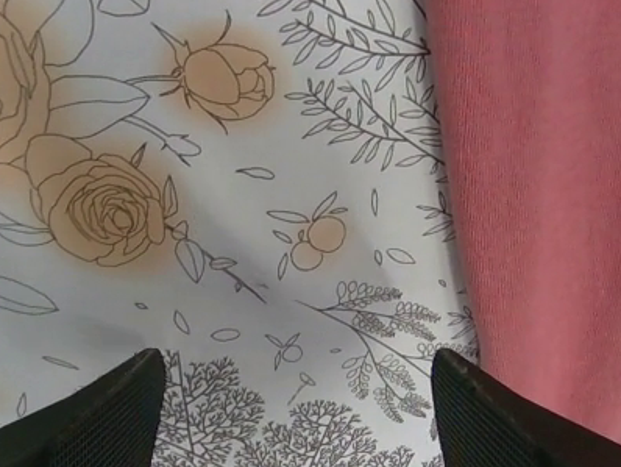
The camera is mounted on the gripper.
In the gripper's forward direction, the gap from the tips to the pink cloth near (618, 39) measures 5 centimetres.
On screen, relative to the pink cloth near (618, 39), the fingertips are lower.
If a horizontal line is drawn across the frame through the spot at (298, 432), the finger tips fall above it.
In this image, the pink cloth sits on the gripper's right.
